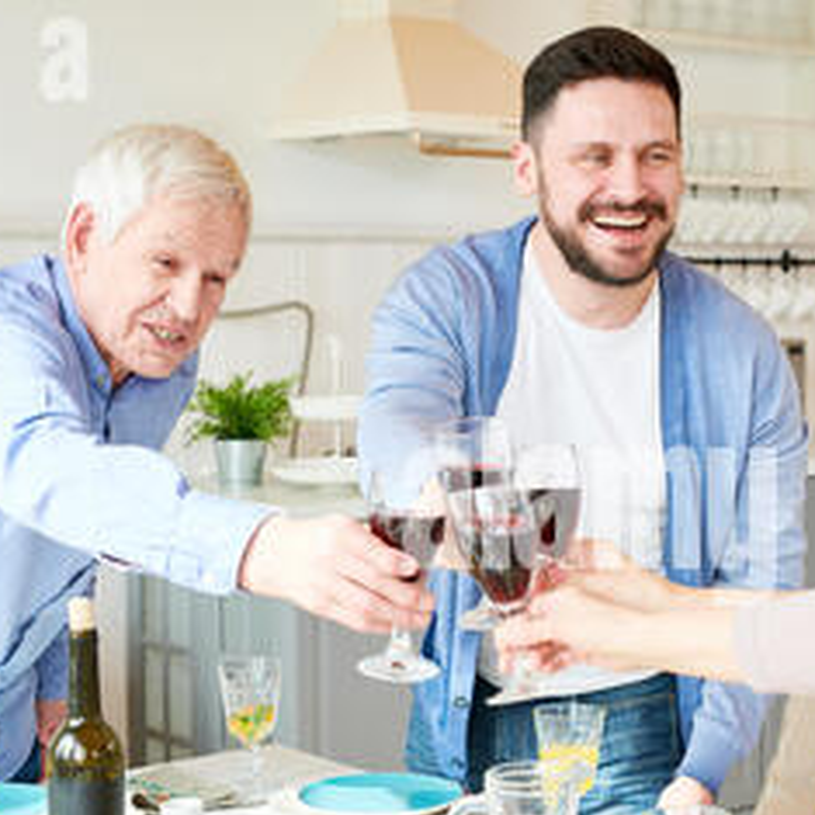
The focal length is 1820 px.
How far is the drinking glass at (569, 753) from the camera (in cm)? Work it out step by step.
Edges: (580, 701), (580, 806)
Real size ≈ 11.9 cm
Size in the image = 806 - 701 = 105 px
Distance = focal length * real size / size in the image = 1820 * 11.9 / 105 = 206.3 cm
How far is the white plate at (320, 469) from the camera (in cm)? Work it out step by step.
Edges: (271, 474), (357, 470)
Real size ≈ 18.9 cm
Size in the image = sqrt((357 - 271)^2 + (474 - 470)^2) = 86 px
Distance = focal length * real size / size in the image = 1820 * 18.9 / 86 = 400.0 cm
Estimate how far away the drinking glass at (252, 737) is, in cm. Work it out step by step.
Edges: (245, 656), (260, 800)
Real size ≈ 17.6 cm
Size in the image = sqrt((260 - 245)^2 + (800 - 656)^2) = 145 px
Distance = focal length * real size / size in the image = 1820 * 17.6 / 145 = 220.9 cm
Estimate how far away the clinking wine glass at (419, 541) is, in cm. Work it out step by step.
Edges: (410, 462), (399, 684)
Real size ≈ 21.1 cm
Size in the image = sqrt((410 - 399)^2 + (684 - 462)^2) = 222 px
Distance = focal length * real size / size in the image = 1820 * 21.1 / 222 = 173.0 cm
